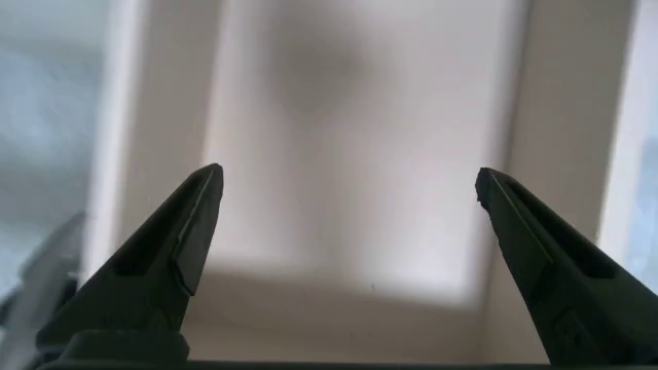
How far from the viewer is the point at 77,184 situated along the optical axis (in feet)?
2.403

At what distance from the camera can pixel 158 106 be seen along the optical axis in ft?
0.888

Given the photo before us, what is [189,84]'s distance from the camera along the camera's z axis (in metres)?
0.300

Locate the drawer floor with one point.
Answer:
(350, 154)
